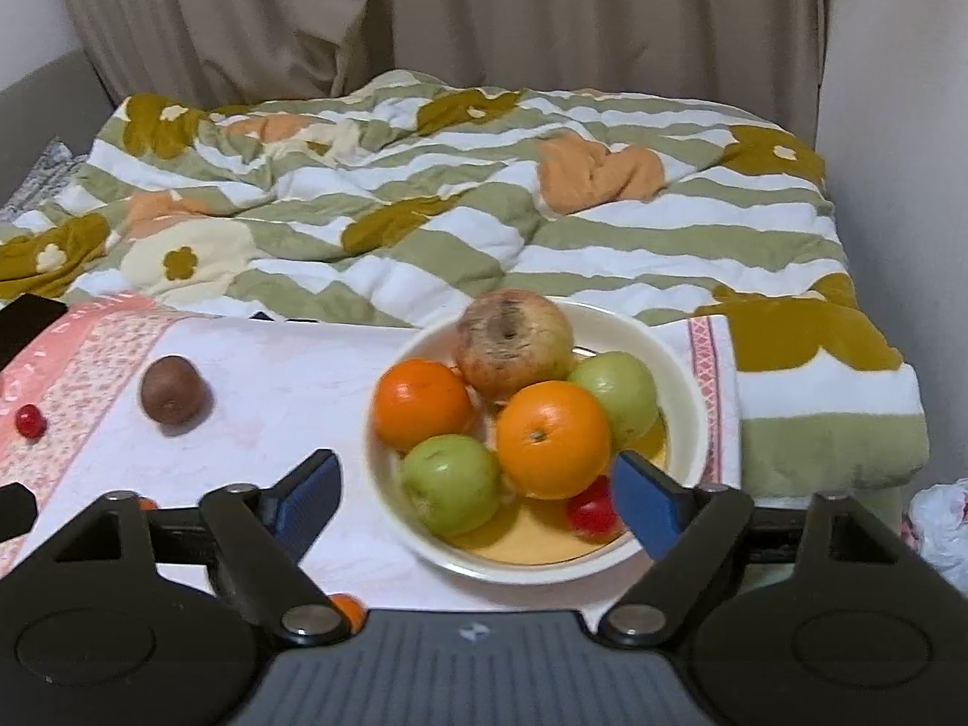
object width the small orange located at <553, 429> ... 5.6cm
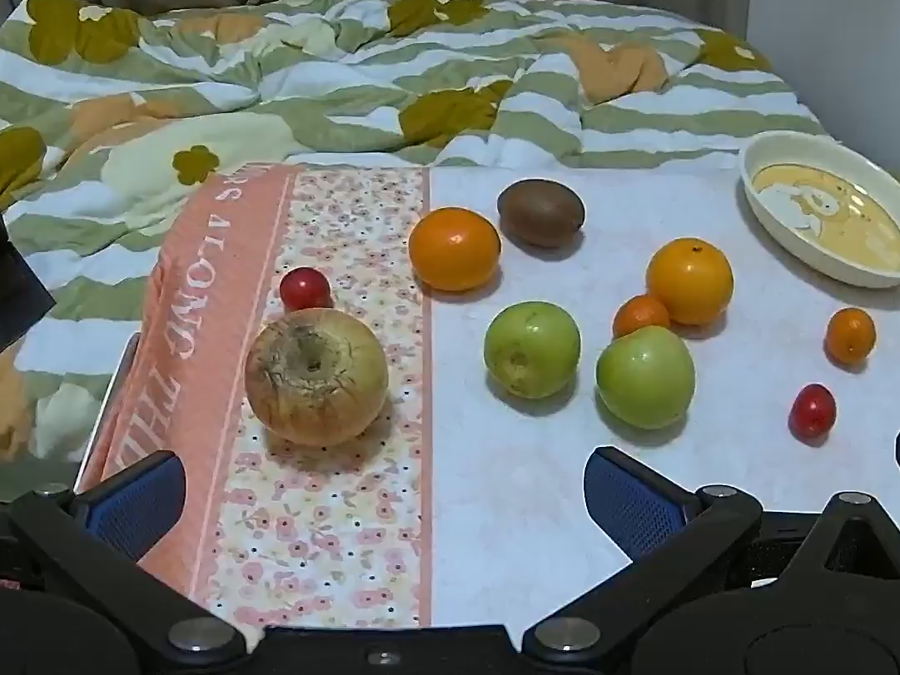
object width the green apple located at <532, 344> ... 5.1cm
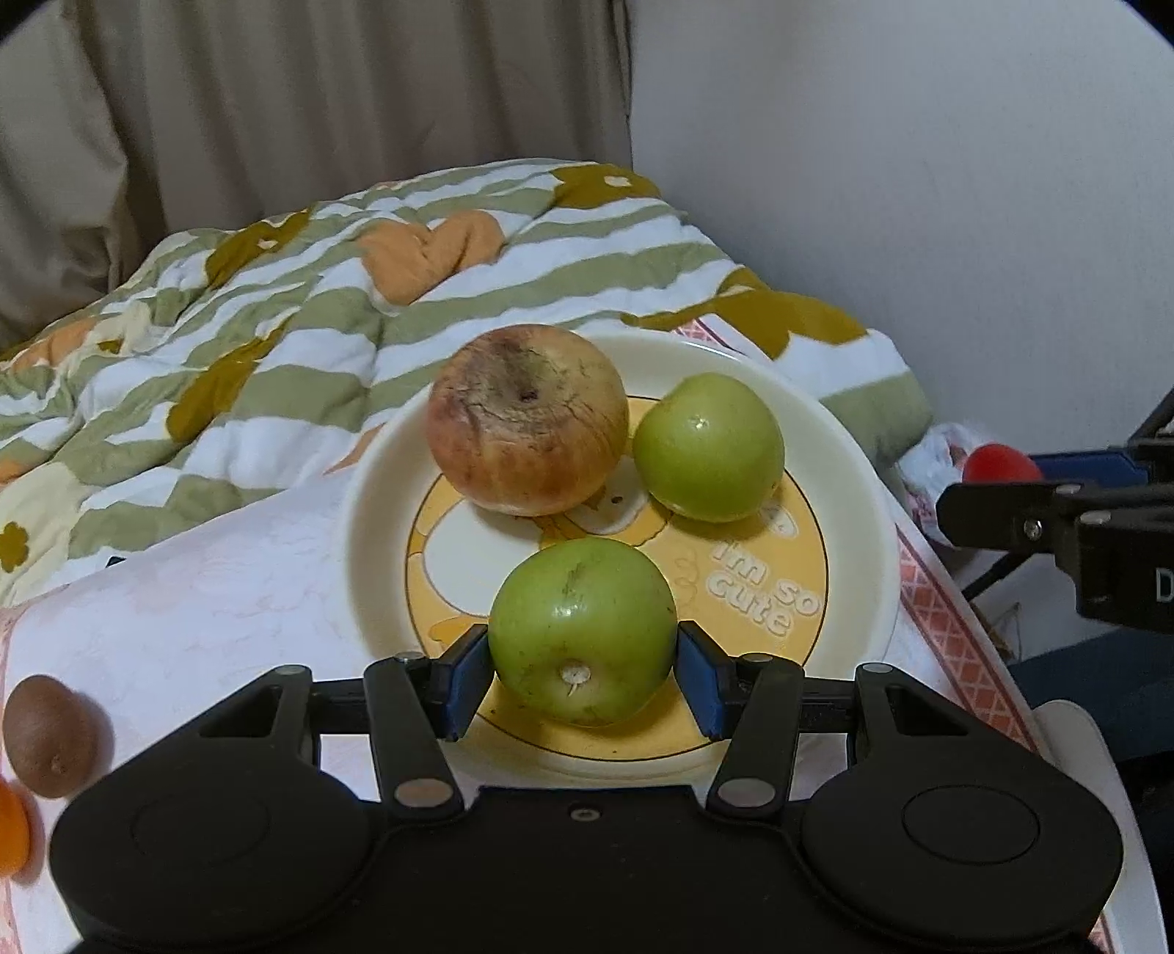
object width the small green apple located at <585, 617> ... 4.7cm
